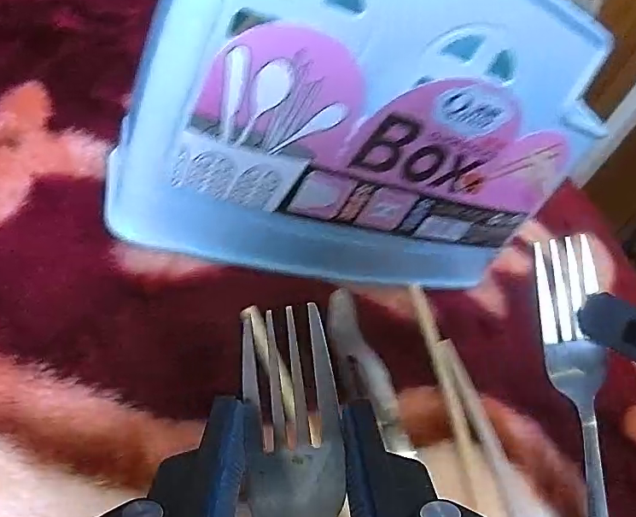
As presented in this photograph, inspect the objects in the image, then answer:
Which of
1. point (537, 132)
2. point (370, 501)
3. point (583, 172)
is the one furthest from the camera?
point (583, 172)

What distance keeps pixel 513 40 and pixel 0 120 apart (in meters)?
0.21

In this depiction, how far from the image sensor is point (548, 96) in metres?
0.18

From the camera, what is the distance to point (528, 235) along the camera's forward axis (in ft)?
1.10

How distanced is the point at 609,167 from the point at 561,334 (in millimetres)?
1405

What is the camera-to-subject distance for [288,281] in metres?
0.20

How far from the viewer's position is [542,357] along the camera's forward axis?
0.24 meters

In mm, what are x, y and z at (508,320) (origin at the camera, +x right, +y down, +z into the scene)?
(97, 31, 255)

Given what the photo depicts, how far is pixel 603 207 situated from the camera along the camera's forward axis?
1278 millimetres

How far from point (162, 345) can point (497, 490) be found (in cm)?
12.6

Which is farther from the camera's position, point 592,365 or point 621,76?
point 621,76

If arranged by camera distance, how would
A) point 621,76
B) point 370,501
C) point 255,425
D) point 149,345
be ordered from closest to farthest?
point 370,501, point 255,425, point 149,345, point 621,76

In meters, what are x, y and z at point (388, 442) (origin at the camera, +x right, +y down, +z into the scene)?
(0.023, 0.059, 0.161)

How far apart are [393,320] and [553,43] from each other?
12.3 centimetres

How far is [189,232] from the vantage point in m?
0.19

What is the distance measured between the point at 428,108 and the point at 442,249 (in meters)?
0.08

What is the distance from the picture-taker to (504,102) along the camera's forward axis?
172mm

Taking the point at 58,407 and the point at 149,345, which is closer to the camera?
the point at 58,407

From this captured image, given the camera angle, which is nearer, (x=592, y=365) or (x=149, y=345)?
(x=149, y=345)

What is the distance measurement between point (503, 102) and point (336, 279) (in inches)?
3.82

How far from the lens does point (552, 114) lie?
185mm

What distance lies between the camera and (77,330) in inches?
5.62

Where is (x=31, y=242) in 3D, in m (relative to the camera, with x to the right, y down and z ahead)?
(-0.097, -0.006, 0.160)
